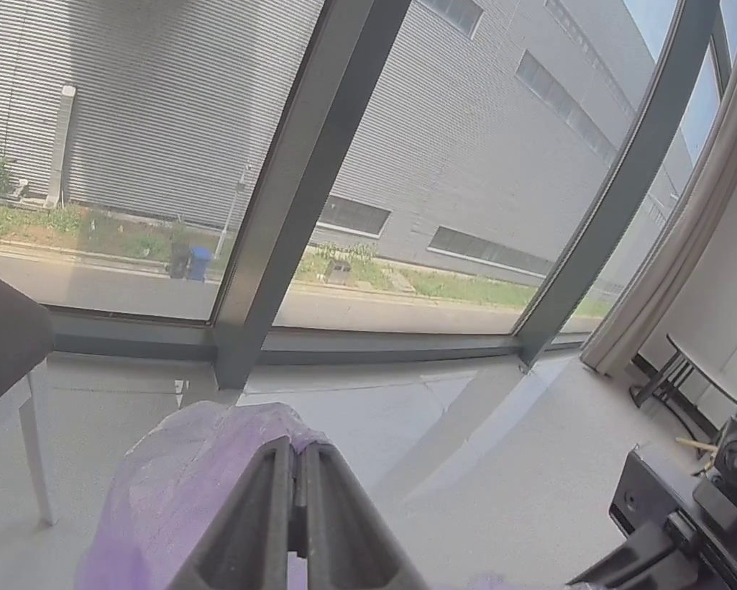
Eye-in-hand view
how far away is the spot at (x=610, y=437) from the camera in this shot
Somewhere near 1479mm.
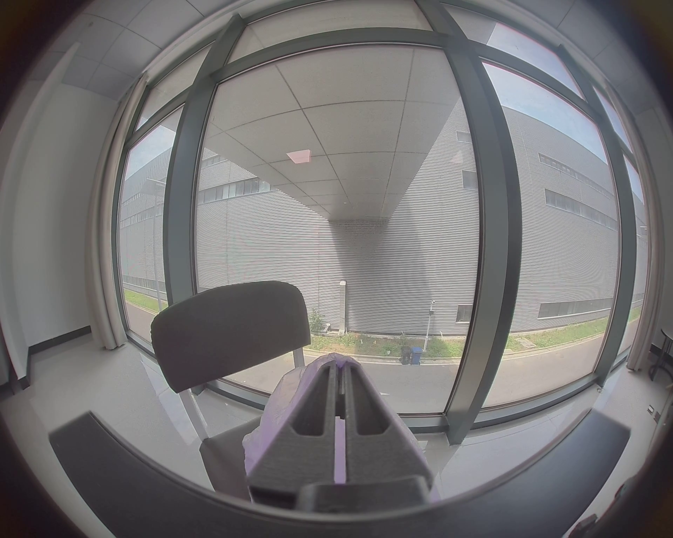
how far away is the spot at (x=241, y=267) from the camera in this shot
Somewhere near 823mm.
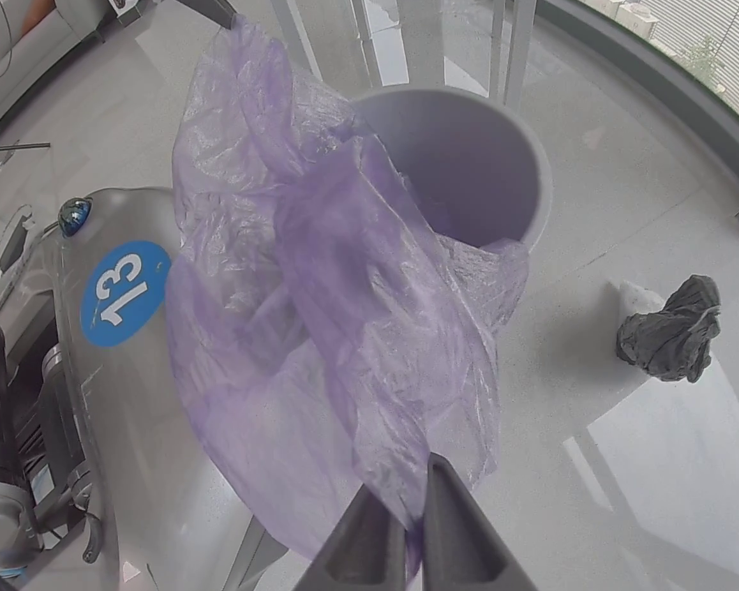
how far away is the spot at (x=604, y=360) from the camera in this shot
Somewhere near 353mm.
